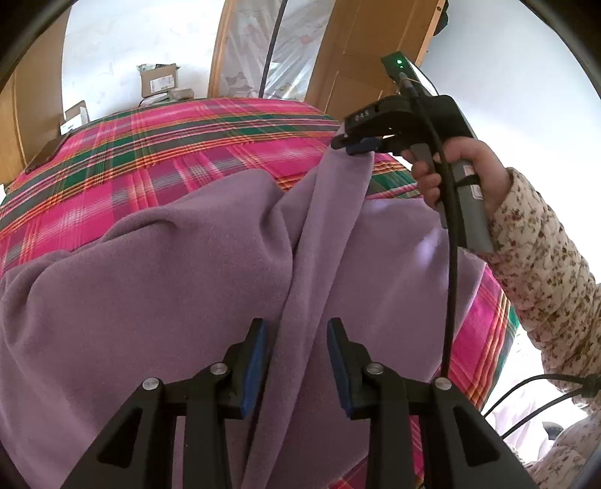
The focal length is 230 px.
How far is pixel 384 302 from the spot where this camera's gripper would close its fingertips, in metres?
0.073

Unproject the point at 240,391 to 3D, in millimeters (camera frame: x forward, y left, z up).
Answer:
(66, 19, -42)

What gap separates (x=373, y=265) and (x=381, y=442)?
0.497ft

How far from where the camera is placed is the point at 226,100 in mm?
446

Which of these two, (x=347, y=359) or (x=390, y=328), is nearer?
(x=347, y=359)

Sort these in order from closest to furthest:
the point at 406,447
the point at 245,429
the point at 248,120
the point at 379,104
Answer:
the point at 406,447
the point at 245,429
the point at 379,104
the point at 248,120

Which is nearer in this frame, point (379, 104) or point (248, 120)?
point (379, 104)

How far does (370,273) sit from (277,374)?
0.108 metres

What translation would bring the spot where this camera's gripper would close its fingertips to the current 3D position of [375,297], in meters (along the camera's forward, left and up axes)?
(0.034, -0.058, 0.010)

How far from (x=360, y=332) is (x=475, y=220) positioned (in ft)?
0.431

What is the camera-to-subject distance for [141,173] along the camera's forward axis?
206 mm

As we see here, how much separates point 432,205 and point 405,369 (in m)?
0.143

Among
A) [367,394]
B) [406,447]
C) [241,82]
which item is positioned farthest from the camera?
[241,82]

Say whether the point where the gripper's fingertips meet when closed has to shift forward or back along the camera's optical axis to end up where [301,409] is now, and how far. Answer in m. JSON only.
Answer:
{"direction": "back", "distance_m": 0.023}

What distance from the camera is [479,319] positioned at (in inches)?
7.31

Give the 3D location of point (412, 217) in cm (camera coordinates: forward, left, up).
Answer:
(24.2, -13.3, 5.4)

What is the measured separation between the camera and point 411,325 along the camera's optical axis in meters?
0.155

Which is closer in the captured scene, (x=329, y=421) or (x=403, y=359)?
(x=329, y=421)

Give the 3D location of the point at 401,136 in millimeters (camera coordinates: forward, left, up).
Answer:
(179, -99, 121)

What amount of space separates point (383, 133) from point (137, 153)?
30.8 cm

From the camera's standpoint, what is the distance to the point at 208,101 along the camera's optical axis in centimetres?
42.1

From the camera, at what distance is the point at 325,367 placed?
4.79 inches

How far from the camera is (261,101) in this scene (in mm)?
493

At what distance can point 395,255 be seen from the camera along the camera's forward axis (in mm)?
196

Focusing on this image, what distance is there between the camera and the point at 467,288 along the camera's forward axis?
7.71 inches

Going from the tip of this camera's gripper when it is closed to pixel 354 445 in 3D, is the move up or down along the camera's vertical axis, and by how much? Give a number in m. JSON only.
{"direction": "down", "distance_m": 0.068}

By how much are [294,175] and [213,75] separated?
4.295ft
